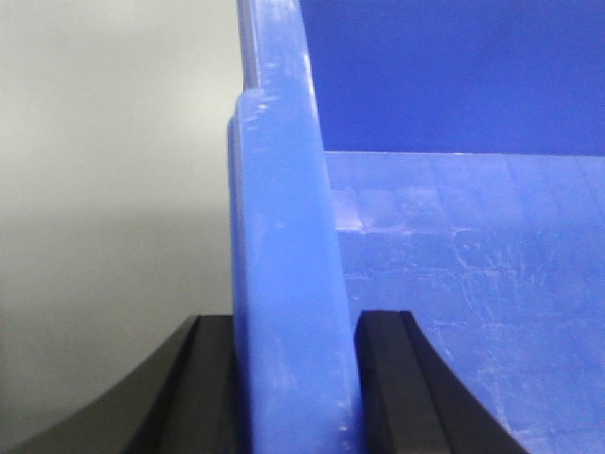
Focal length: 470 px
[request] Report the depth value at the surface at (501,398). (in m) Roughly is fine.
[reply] 0.26
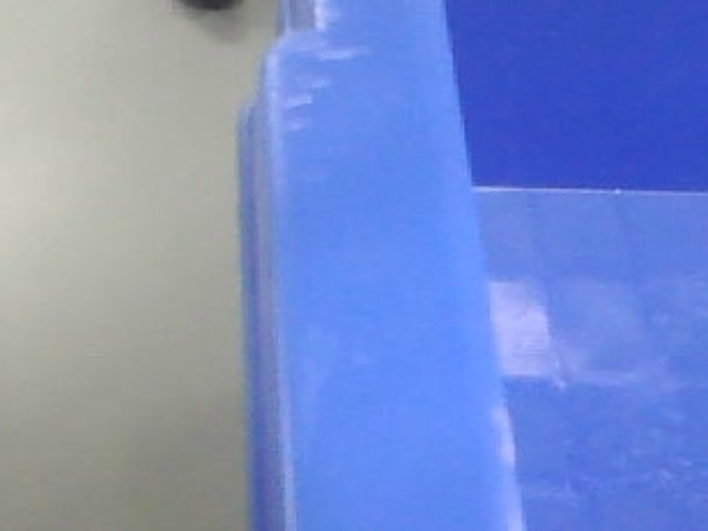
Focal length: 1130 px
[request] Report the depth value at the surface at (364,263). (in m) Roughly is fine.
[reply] 0.11
